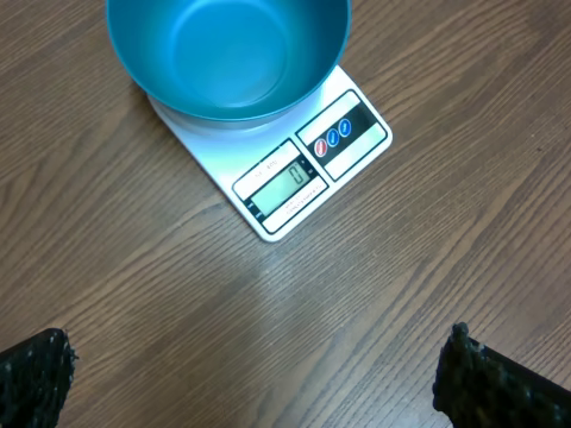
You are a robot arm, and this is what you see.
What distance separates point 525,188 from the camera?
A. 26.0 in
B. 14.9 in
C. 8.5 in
B
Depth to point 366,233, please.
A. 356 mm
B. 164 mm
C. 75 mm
A
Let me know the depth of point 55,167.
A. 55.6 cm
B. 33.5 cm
B
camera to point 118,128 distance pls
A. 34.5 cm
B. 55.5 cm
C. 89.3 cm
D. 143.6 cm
A
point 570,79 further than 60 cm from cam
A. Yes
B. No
B
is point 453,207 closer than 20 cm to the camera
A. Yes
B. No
B
